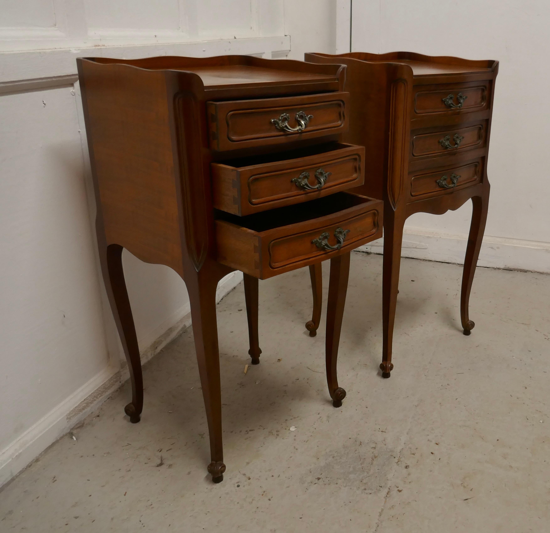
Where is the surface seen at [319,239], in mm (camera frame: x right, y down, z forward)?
(98, -59, 1233)

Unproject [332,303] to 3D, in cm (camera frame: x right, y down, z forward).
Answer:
(16, 10, 153)

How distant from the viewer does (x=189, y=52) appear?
1888mm

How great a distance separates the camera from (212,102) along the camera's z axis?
1.08 m

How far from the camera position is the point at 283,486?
52.7 inches

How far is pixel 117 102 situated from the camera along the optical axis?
1223 millimetres

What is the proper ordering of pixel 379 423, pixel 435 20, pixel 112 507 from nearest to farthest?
pixel 112 507 → pixel 379 423 → pixel 435 20

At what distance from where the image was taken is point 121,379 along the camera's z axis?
175cm

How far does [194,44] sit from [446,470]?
5.04ft

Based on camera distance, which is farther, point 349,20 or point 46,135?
point 349,20

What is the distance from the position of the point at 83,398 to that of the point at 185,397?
0.96ft

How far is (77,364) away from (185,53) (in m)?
1.06

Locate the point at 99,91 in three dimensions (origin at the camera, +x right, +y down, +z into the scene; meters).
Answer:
(-0.40, -0.39, 1.26)

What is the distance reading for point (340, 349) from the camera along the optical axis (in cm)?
193

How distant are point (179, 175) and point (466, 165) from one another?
1.04 meters

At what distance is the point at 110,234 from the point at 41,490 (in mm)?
637

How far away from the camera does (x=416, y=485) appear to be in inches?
52.4

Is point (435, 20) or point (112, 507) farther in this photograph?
point (435, 20)

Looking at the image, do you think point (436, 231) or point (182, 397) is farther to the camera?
point (436, 231)

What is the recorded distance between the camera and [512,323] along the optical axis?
81.7 inches

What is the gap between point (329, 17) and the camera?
2.66 m

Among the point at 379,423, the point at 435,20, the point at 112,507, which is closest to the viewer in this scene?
the point at 112,507

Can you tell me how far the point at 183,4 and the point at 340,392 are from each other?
139 cm
